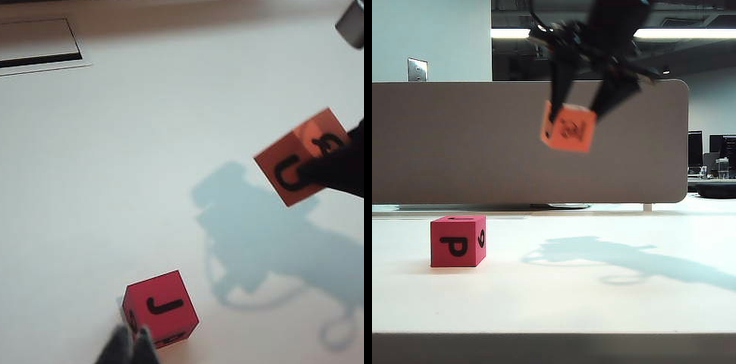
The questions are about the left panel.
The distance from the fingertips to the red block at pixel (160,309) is 29.5 cm.
